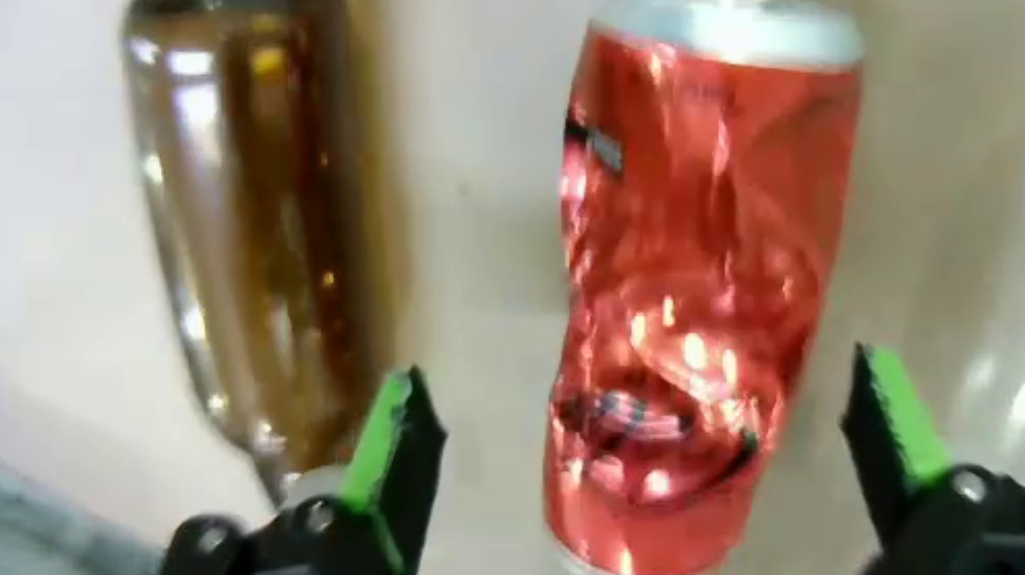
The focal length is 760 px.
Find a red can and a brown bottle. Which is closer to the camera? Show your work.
Red can: pixel (713, 106), depth: about 13.3 cm
Brown bottle: pixel (239, 61), depth: about 16.0 cm
Comparison: 13.3 < 16.0
Closer: red can
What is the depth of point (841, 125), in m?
0.141
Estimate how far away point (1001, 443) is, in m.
0.164
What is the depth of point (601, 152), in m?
0.146
